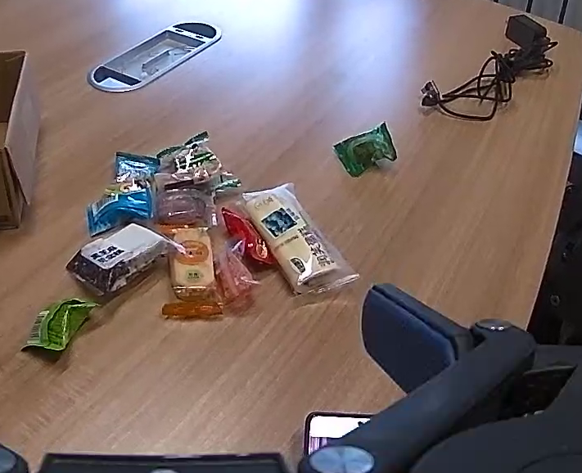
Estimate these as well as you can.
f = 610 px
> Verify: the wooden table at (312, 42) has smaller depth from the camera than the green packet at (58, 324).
No.
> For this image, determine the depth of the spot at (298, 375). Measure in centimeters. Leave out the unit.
47.6
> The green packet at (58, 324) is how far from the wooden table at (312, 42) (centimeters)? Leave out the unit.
61.7
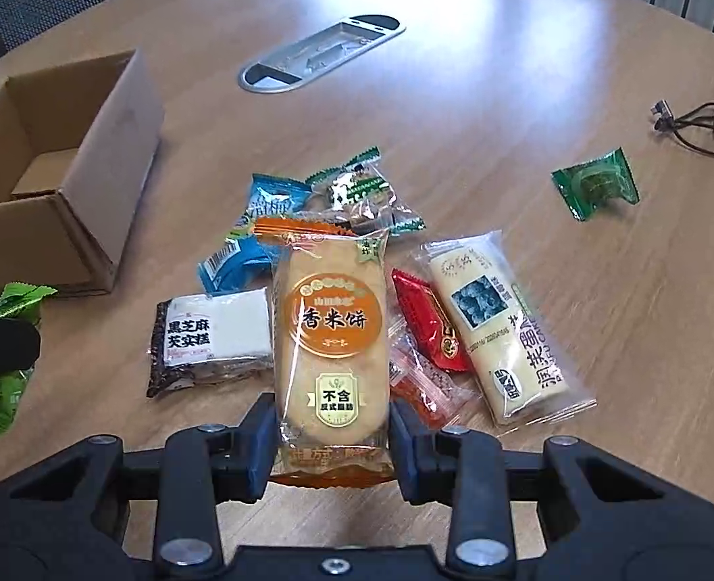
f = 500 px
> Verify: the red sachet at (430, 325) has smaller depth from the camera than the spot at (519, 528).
No.
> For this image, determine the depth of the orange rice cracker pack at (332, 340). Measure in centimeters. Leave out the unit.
14.2
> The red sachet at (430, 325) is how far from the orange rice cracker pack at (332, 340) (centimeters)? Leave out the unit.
15.3
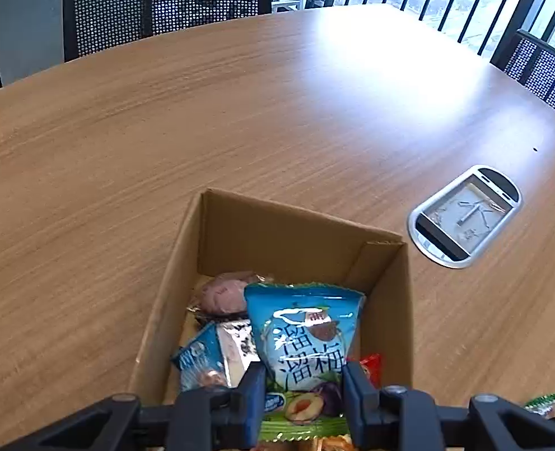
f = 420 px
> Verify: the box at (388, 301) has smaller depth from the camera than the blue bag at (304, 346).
No.
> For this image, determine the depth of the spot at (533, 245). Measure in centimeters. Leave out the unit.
46.5
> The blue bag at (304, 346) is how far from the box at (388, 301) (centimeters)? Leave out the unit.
15.6
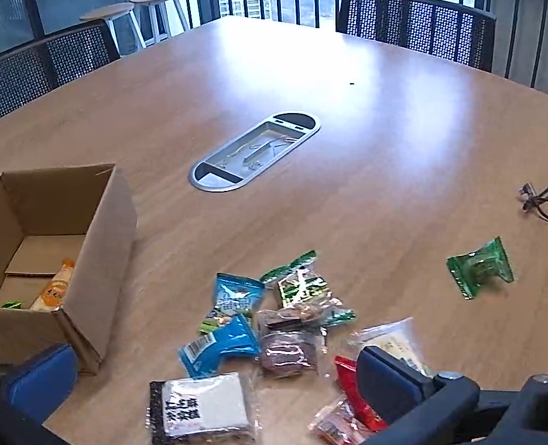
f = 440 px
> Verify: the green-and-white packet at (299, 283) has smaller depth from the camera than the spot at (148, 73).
Yes.
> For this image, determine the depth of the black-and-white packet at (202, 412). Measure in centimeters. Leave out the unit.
30.5
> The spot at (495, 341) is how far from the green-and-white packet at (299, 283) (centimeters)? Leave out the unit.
20.1
